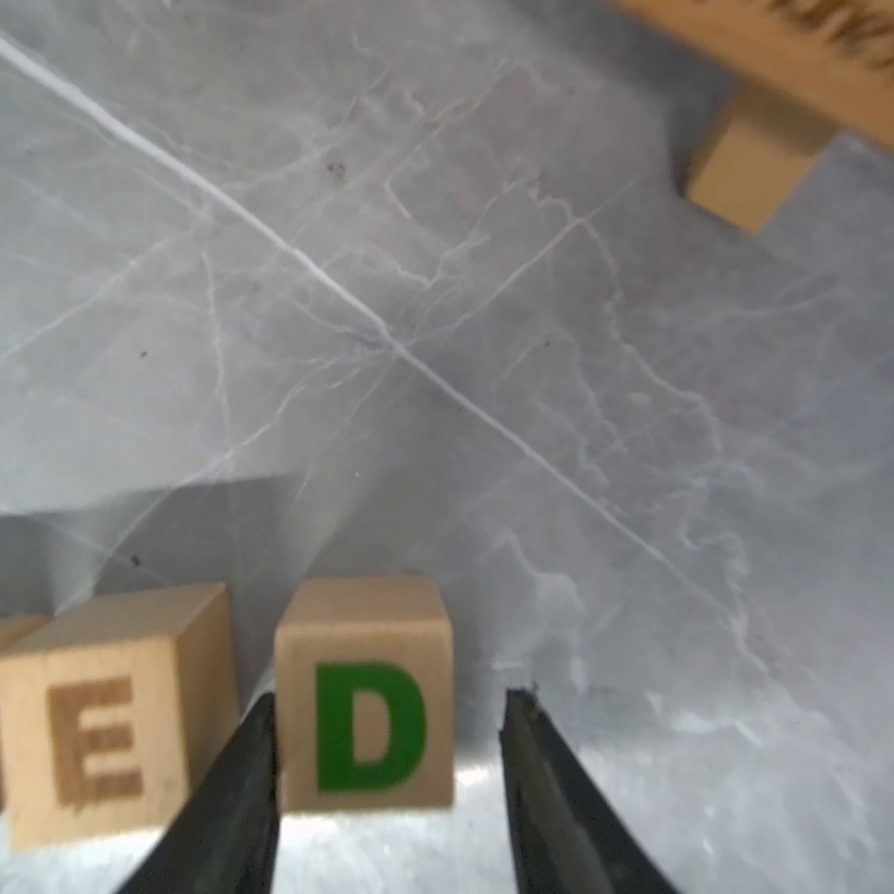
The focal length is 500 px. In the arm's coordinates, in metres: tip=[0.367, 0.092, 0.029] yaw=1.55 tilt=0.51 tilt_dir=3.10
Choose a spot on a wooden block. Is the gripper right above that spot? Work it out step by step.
Wooden block: pixel (366, 631)
Where the gripper would land: (384, 721)
Gap right in the image: about -0.003 m
Gap up in the image: about 0.020 m
Image right, in the arm's axes = (cos(yaw), sin(yaw)) = (cos(1.55), sin(1.55)) = (0.021, 1.000)
Image up, in the arm's axes = (-sin(yaw), cos(yaw)) = (-1.000, 0.021)
Move = gap right * image right + gap up * image up = -0.003 * (0.021, 1.000) + 0.020 * (-1.000, 0.021) = (-0.020, -0.003) m
Goal = tip + move = (0.367, 0.092) + (-0.020, -0.003) = (0.347, 0.089) m
Length of the move = sqrt((-0.020)^2 + (-0.003)^2) = 0.02022 m
Lined up (within 0.02 m)? 0.02022 >= 0.02, so no
